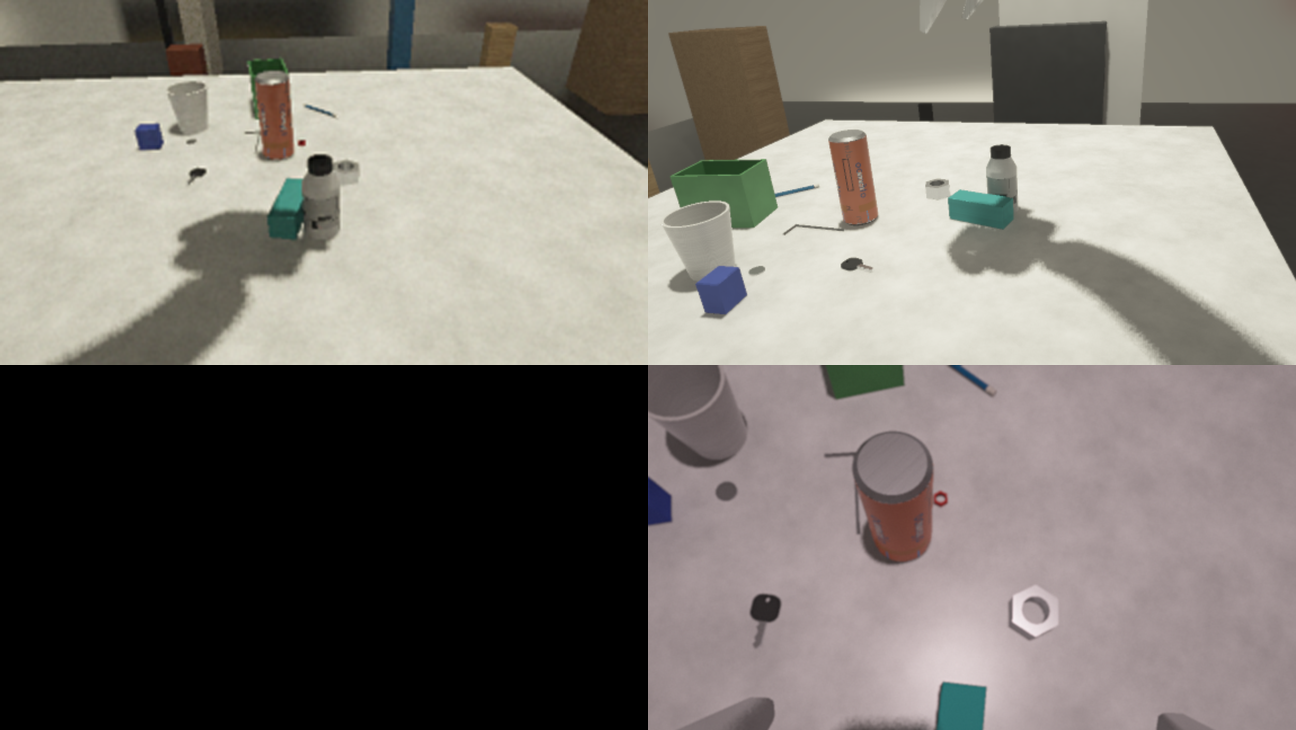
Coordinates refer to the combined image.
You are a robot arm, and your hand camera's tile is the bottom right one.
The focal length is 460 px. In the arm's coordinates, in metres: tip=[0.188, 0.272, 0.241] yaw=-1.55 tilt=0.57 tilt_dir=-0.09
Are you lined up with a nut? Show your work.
Nut: at (1043, 603)
Where the gripper would land: (941, 709)
Offset right in the picture ≈ 0.085 m
Offset up in the picture ≈ 0.090 m
Picture right, in the arm's axes = (cos(yaw), sin(yaw)) = (cos(-1.55), sin(-1.55)) = (0.021, -1.000)
Picture up, in the arm's axes = (-sin(yaw), cos(yaw)) = (1.000, 0.021)
Move = offset right * picture right + offset up * picture up = 0.085 * (0.021, -1.000) + 0.090 * (1.000, 0.021) = (0.092, -0.083) m
Target = tip + move = (0.188, 0.272) + (0.092, -0.083) = (0.280, 0.189) m
Distance to move = sqrt(0.092^2 + (-0.083)^2) = 0.124 m
Lined up (within 0.02 m)? 0.124 >= 0.02, so no
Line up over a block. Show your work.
Block: at (961, 717)
Where the gripper would land: (941, 709)
Offset right in the picture ≈ 0.015 m
Offset up in the picture ≈ -0.005 m
Picture right, in the arm's axes = (cos(yaw), sin(yaw)) = (cos(-1.55), sin(-1.55)) = (0.021, -1.000)
Picture up, in the arm's axes = (-sin(yaw), cos(yaw)) = (1.000, 0.021)
Move = offset right * picture right + offset up * picture up = 0.015 * (0.021, -1.000) + (-0.005) * (1.000, 0.021) = (-0.005, -0.015) m
Target = tip + move = (0.188, 0.272) + (-0.005, -0.015) = (0.183, 0.257) m
Distance to move = sqrt((-0.005)^2 + (-0.015)^2) = 0.016 m
Lined up to begin with (within 0.02 m)? 0.016 < 0.02, so yes
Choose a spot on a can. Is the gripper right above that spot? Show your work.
Can: at (896, 493)
Where the gripper would land: (941, 709)
Offset right in the picture ≈ -0.036 m
Offset up in the picture ≈ 0.130 m
Picture right, in the arm's axes = (cos(yaw), sin(yaw)) = (cos(-1.55), sin(-1.55)) = (0.021, -1.000)
Picture up, in the arm's axes = (-sin(yaw), cos(yaw)) = (1.000, 0.021)
Move = offset right * picture right + offset up * picture up = -0.036 * (0.021, -1.000) + 0.130 * (1.000, 0.021) = (0.129, 0.039) m
Target = tip + move = (0.188, 0.272) + (0.129, 0.039) = (0.317, 0.311) m
Distance to move = sqrt(0.129^2 + 0.039^2) = 0.135 m
Lined up (within 0.02 m)? 0.135 >= 0.02, so no
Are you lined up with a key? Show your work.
Key: at (764, 613)
Where the gripper would land: (941, 709)
Offset right in the picture ≈ -0.154 m
Offset up in the picture ≈ 0.072 m
Picture right, in the arm's axes = (cos(yaw), sin(yaw)) = (cos(-1.55), sin(-1.55)) = (0.021, -1.000)
Picture up, in the arm's axes = (-sin(yaw), cos(yaw)) = (1.000, 0.021)
Move = offset right * picture right + offset up * picture up = -0.154 * (0.021, -1.000) + 0.072 * (1.000, 0.021) = (0.069, 0.156) m
Target = tip + move = (0.188, 0.272) + (0.069, 0.156) = (0.257, 0.428) m
Distance to move = sqrt(0.069^2 + 0.156^2) = 0.171 m
Lined up (within 0.02 m)? 0.171 >= 0.02, so no
